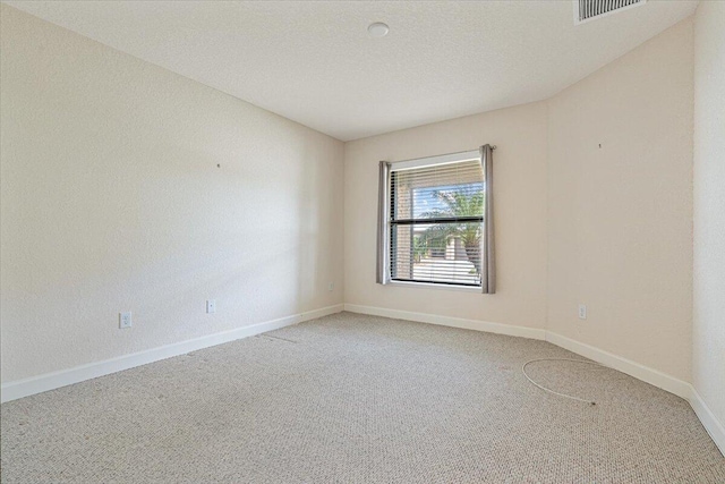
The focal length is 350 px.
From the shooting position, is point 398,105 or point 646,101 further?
point 398,105

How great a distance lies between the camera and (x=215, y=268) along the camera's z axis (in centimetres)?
331

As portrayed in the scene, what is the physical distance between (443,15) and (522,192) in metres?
2.04

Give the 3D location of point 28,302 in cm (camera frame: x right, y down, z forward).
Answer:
(-208, 37, 221)

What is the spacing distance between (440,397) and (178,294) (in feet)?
7.42

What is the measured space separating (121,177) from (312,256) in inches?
87.8

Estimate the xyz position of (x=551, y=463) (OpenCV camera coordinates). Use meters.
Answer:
(0.82, 0.96, 1.54)

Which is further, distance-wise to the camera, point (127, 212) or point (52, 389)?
point (127, 212)

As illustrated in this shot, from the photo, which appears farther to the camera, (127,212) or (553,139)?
(553,139)

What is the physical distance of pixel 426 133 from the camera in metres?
4.27

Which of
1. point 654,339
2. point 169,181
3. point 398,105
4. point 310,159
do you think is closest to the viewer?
point 654,339

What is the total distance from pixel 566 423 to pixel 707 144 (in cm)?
172

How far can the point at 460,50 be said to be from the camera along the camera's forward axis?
102 inches

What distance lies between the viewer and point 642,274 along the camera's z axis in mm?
2512

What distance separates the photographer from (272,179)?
390cm

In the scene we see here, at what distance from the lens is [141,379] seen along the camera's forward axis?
2.45 meters

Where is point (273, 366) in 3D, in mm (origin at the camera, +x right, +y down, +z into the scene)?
(-682, 956, 2715)

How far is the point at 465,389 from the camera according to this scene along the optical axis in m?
2.31

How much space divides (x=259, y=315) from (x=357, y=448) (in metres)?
2.36

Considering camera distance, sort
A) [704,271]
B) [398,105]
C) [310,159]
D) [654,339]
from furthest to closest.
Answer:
[310,159]
[398,105]
[654,339]
[704,271]

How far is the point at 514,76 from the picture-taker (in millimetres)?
3000

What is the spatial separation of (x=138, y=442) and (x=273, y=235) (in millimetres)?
2469

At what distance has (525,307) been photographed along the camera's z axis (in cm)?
361
